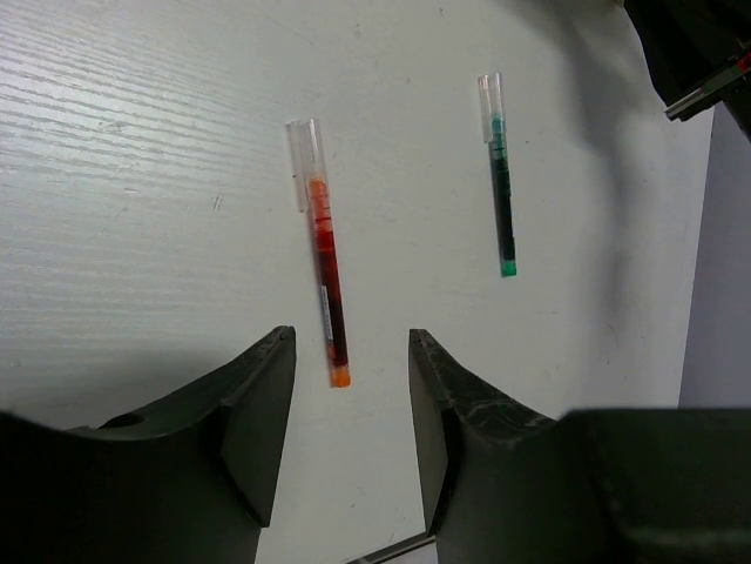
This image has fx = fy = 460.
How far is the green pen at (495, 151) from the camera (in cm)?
32.1
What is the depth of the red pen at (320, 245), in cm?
24.0
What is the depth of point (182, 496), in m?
0.065
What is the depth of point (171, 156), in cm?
19.4
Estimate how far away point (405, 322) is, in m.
0.287
